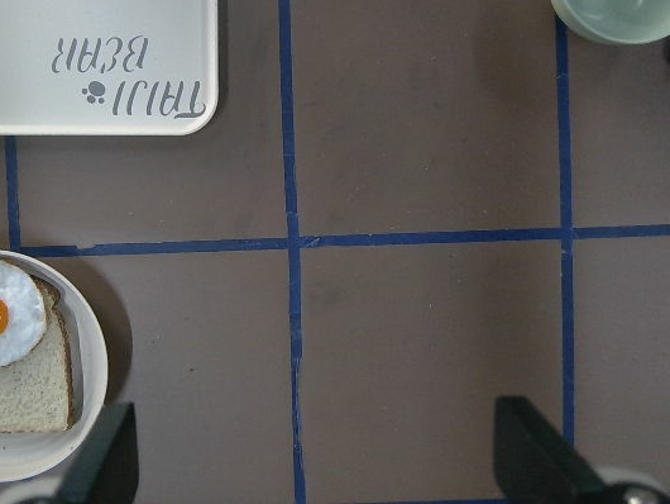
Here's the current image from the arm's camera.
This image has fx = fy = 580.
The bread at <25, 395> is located 16.9 in from the end effector's fingertips.
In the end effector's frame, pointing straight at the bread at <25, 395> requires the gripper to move down.
